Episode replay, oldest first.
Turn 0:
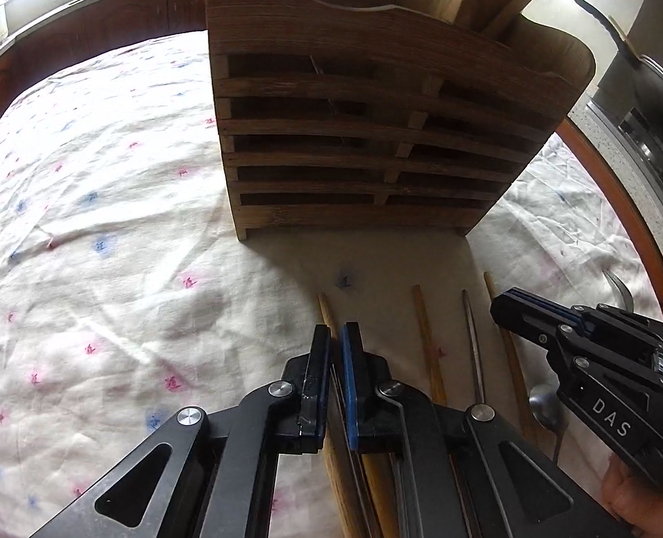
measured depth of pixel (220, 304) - 13 centimeters
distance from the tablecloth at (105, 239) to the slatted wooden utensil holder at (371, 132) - 15 centimeters
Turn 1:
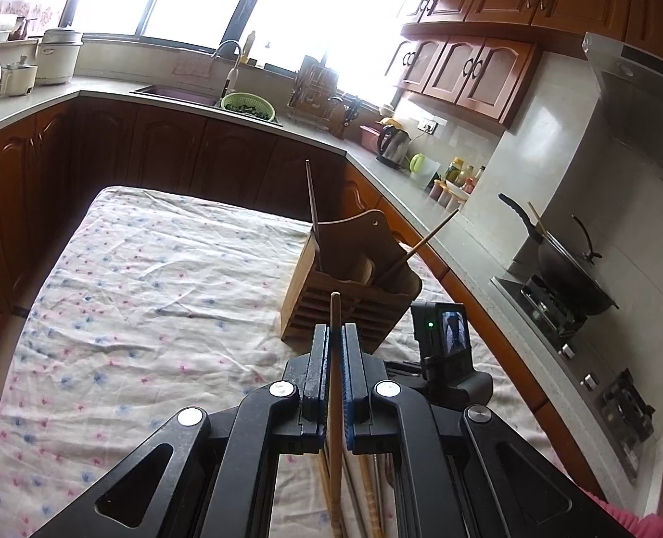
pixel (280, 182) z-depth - 144 centimeters
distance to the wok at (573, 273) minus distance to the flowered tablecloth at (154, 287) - 24 centimeters
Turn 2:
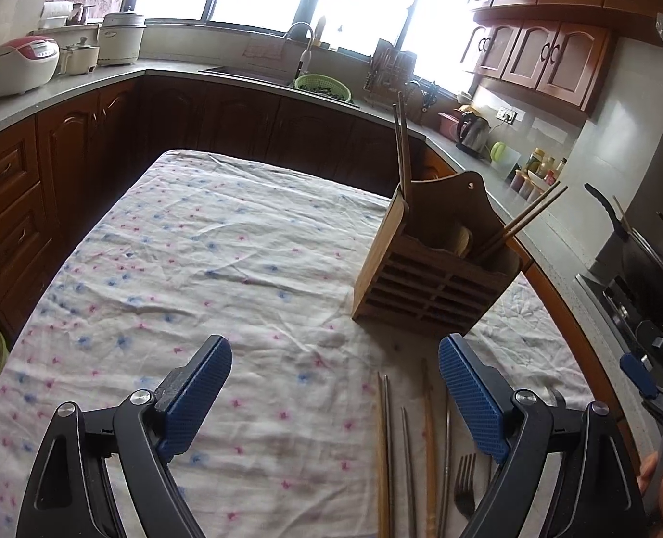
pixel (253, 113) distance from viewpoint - 118 centimeters
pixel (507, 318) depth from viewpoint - 42 centimeters
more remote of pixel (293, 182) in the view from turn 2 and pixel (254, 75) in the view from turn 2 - Pixel (254, 75) in the view from turn 2
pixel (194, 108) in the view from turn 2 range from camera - 113 centimeters
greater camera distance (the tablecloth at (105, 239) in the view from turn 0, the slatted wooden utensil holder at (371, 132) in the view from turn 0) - The tablecloth
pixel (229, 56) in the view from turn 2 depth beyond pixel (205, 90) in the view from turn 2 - 32 centimeters
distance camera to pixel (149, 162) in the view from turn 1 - 116 centimeters
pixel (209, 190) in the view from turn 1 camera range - 136 centimeters
